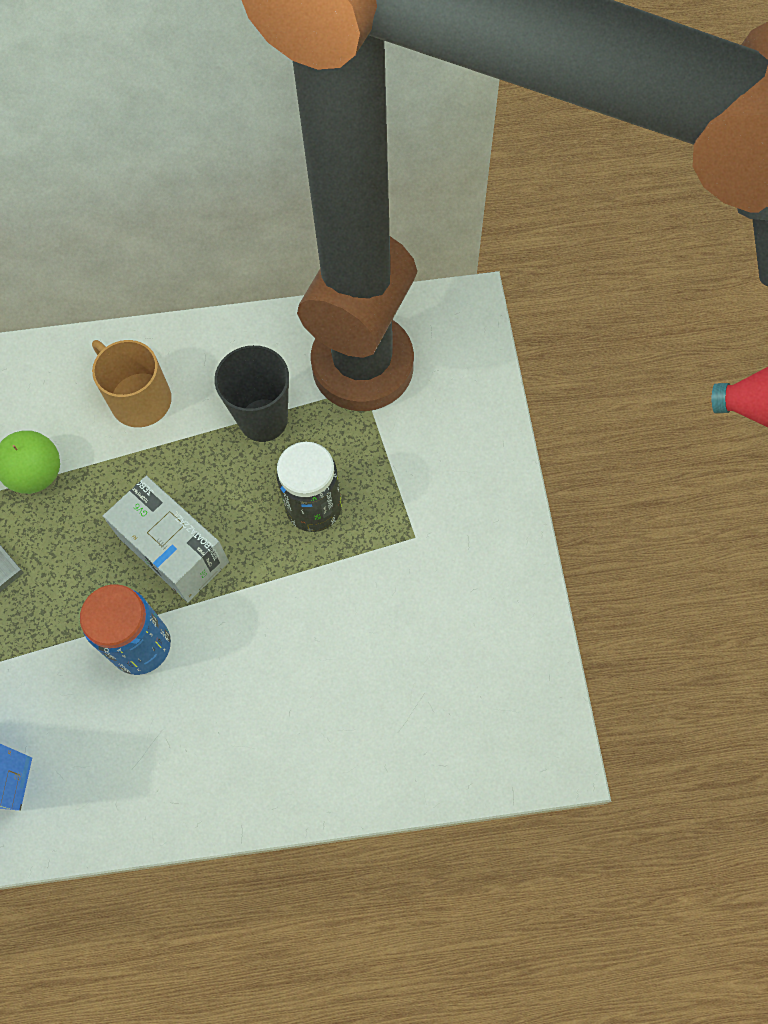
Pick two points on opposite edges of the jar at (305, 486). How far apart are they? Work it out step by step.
Physical size ≈ 6.6 cm
Edges: (281, 493), (337, 479)
Size in pixels = √((337 - 281)² + (493 - 479)²) = 58 px
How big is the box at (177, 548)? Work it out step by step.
Physical size ≈ 14.1 cm
Edges: (123, 497), (210, 579)
Size in pixels = √((210 - 123)² + (579 - 497)²) = 120 px
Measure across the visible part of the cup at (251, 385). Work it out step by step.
Physical size ≈ 12.0 cm
Edges: (251, 345), (251, 439)
Size in pixels = 439 - 345 = 94 px
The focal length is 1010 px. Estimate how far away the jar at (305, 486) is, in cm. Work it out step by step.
Depth = focal length × physical size / size in pixels = 1010 × 6.6 / 58 = 114.9 cm
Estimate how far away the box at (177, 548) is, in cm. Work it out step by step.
Depth = focal length × physical size / size in pixels = 1010 × 14.1 / 120 = 118.7 cm
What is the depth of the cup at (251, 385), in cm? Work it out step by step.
Depth = focal length × physical size / size in pixels = 1010 × 12.0 / 94 = 128.9 cm
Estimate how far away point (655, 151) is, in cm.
254.2
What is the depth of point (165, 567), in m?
1.154
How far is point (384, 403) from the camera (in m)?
1.298
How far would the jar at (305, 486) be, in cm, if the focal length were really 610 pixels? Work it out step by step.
Depth = focal length × physical size / size in pixels = 610 × 6.6 / 58 = 69.4 cm
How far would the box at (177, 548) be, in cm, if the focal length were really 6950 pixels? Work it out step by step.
Depth = focal length × physical size / size in pixels = 6950 × 14.1 / 120 = 816.6 cm
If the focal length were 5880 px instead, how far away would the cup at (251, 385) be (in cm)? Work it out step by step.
Depth = focal length × physical size / size in pixels = 5880 × 12.0 / 94 = 750.6 cm
